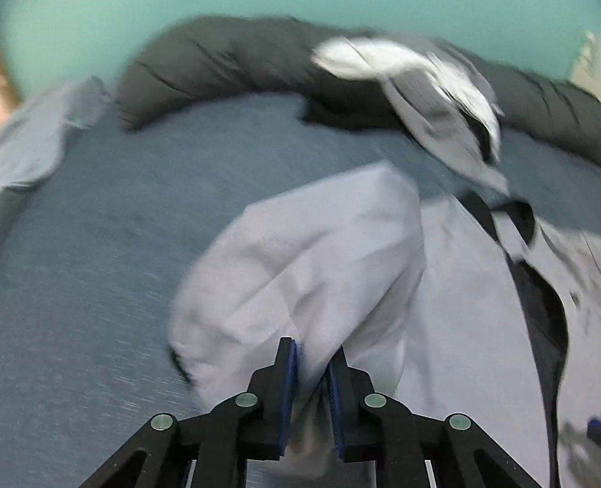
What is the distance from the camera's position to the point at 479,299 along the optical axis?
1.007 ft

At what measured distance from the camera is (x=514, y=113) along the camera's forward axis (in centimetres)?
58.3

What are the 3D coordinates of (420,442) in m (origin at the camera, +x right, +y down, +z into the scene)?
(0.030, 0.049, 0.053)

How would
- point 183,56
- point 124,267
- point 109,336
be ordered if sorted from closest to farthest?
point 109,336 → point 124,267 → point 183,56

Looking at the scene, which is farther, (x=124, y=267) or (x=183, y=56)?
(x=183, y=56)

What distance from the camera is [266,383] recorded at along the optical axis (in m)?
0.086

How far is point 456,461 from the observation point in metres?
0.045

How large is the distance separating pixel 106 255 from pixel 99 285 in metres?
0.055

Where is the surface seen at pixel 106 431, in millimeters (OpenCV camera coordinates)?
(-230, 209, 212)

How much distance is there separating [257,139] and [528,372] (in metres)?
0.604

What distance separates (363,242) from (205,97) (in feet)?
2.264

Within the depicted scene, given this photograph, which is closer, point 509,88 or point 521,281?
point 521,281

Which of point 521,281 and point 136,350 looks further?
point 521,281

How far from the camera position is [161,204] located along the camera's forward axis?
0.431m

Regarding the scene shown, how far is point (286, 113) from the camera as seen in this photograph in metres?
0.598

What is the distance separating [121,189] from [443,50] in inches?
33.77

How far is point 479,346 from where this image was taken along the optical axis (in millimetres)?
272

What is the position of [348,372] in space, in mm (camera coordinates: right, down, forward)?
(17, 45, 91)

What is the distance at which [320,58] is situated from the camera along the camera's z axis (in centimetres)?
56.8

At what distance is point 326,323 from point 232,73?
687mm

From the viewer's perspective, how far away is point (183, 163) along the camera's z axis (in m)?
0.498

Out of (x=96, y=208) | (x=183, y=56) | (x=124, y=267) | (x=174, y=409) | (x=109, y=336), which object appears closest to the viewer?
(x=174, y=409)

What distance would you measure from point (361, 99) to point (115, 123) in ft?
2.249
